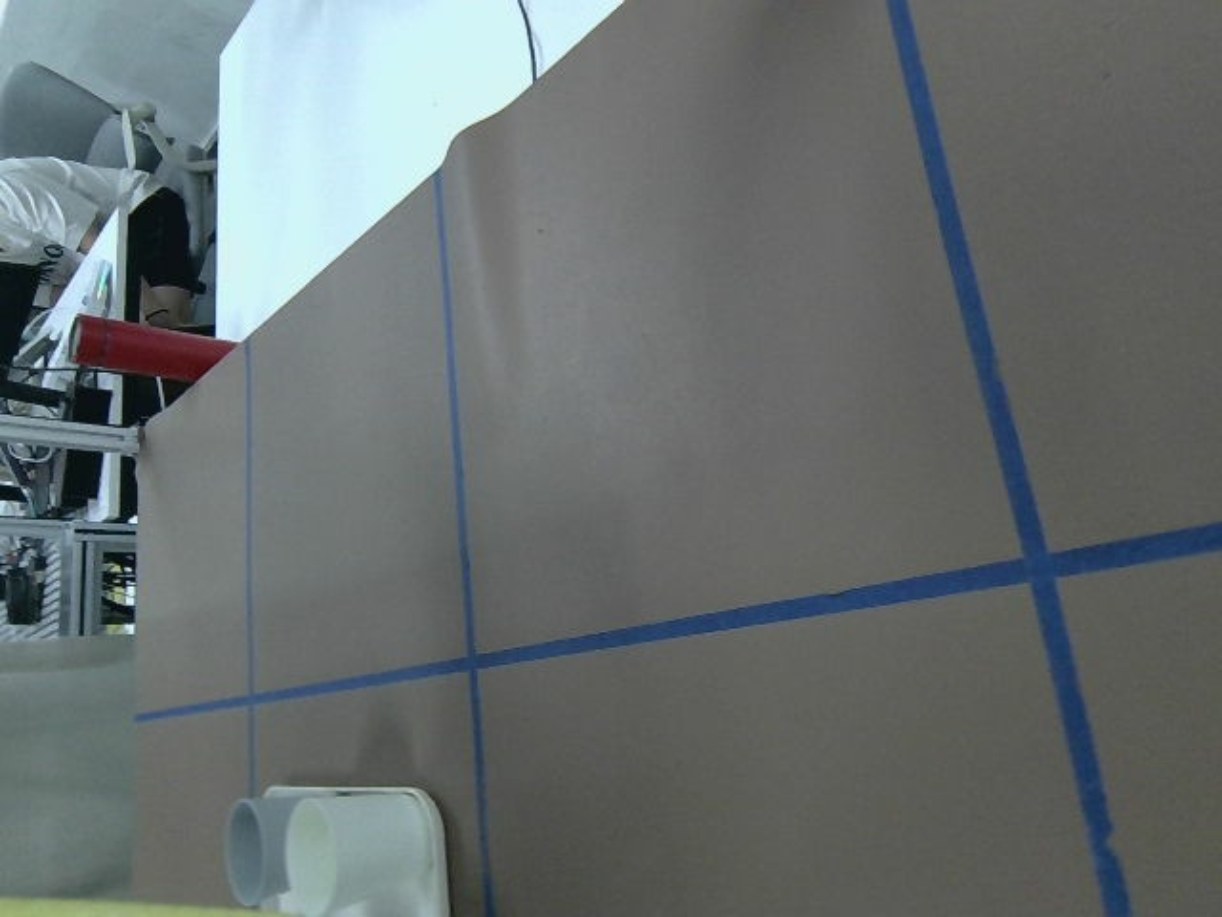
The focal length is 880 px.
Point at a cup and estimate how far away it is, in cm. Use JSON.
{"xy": [358, 849], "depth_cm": 58.7}
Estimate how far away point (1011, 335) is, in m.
0.369
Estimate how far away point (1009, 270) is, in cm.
37.3
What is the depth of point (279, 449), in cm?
91.0
